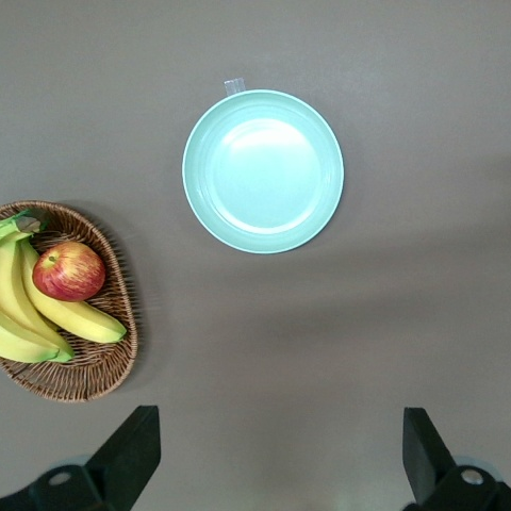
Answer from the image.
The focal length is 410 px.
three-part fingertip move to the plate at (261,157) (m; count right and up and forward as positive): -0.050, 0.160, 0.368
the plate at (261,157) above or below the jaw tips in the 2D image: above
